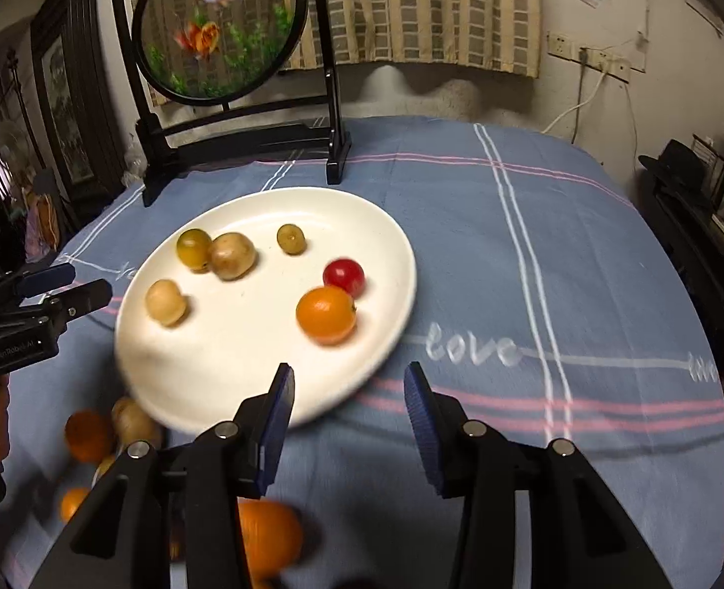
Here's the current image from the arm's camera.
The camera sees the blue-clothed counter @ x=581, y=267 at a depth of 0.234 m.
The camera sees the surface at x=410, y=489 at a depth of 0.144 m.
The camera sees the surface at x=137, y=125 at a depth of 0.365 m.
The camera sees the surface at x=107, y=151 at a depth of 0.986 m.
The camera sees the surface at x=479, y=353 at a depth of 0.195 m.
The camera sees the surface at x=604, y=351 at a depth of 0.177 m.
